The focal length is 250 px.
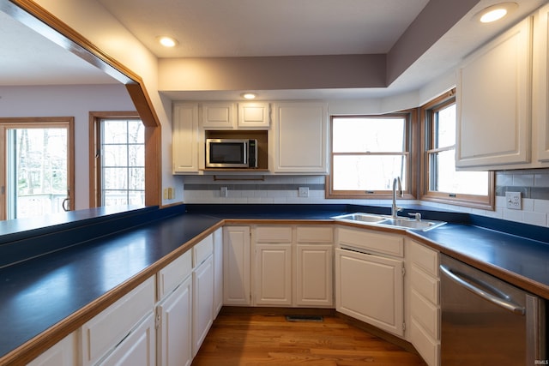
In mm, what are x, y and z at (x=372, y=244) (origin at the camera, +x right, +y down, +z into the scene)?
(778, 489, 2012)

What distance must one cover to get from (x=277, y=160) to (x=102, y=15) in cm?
175

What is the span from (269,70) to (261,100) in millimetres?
340

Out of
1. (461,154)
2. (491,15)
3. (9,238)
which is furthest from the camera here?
(461,154)

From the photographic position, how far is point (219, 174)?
9.31ft

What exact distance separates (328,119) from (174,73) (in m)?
1.63

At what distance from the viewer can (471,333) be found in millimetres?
1245

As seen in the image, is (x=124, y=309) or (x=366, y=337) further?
(x=366, y=337)

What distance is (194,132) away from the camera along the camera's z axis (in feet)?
8.75

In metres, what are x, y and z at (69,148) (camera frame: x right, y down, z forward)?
(-2.55, -0.43, 3.16)

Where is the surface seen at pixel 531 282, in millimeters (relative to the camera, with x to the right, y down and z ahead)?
(924, 358, 914)

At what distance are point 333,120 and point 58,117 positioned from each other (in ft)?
11.1

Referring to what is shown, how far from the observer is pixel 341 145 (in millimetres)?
2926

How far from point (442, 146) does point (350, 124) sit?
0.93 m

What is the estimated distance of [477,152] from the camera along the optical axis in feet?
5.08

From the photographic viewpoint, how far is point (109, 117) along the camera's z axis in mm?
3223

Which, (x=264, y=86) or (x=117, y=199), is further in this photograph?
(x=117, y=199)

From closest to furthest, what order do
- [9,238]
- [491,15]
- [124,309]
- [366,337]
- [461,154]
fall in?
[124,309] < [9,238] < [491,15] < [461,154] < [366,337]

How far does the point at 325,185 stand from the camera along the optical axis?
2.88 meters

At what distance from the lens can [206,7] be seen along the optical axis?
5.66 ft

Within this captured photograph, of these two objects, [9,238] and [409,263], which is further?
[409,263]

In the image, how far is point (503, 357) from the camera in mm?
1057

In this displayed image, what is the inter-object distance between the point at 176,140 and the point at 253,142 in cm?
82
